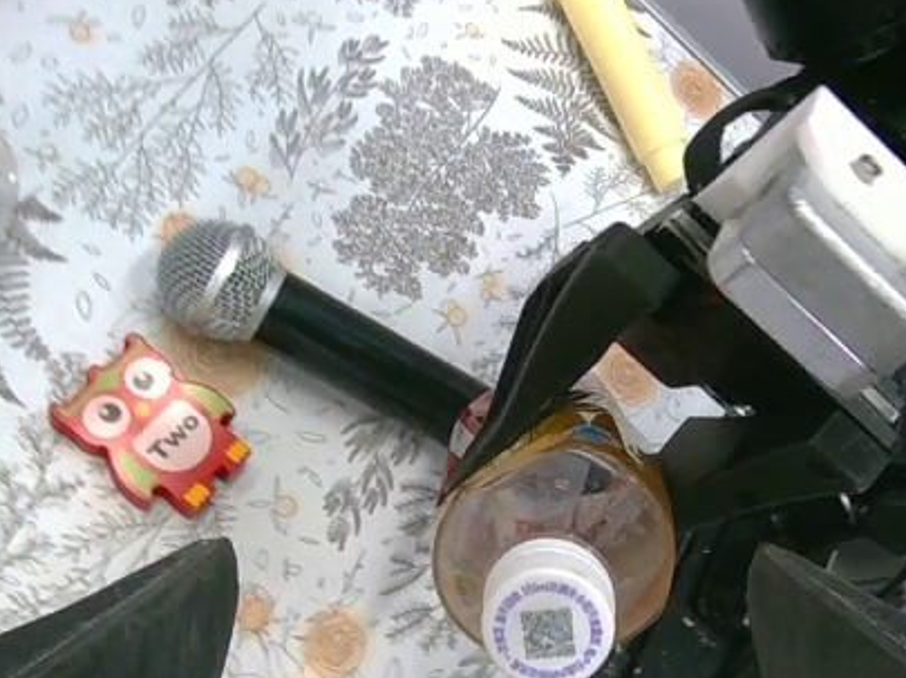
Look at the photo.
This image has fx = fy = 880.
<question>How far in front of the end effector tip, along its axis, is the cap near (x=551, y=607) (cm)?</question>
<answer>Still 1.6 centimetres.</answer>
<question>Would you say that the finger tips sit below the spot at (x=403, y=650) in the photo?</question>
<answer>No.</answer>
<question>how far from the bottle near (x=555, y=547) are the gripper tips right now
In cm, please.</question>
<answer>Roughly 5.2 centimetres.</answer>
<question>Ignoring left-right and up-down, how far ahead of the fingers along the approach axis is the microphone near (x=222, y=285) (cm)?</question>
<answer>Close to 19.6 centimetres.</answer>
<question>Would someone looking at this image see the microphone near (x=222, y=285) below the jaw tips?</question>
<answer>No.</answer>
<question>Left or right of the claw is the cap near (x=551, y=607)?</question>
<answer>Pretty sure it's right.</answer>
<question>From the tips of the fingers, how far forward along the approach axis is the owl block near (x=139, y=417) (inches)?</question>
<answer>Around 6.2 inches forward.</answer>
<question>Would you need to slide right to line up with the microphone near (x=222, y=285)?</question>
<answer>no</answer>
